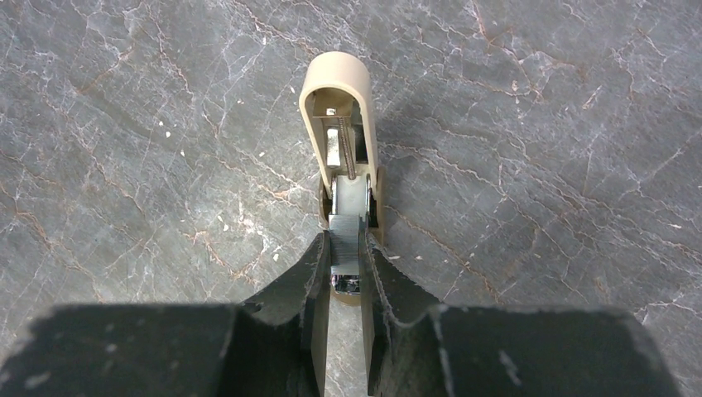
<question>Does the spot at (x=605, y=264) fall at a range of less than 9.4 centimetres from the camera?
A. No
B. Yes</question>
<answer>A</answer>
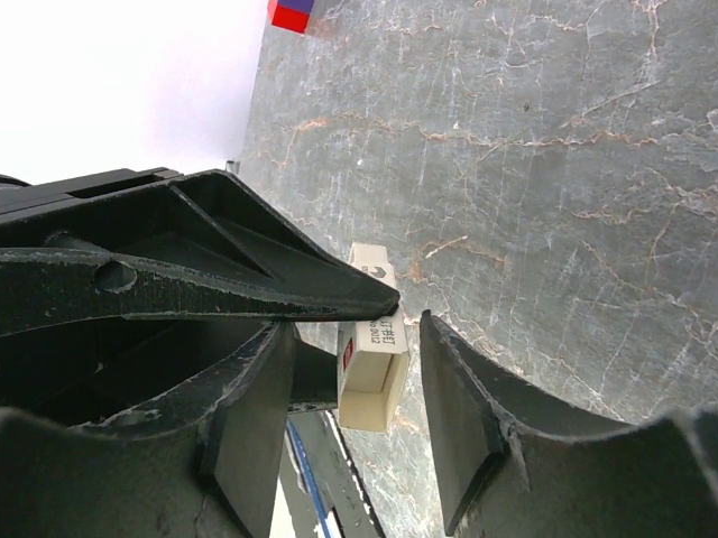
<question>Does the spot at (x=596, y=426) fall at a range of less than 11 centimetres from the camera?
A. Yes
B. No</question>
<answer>A</answer>
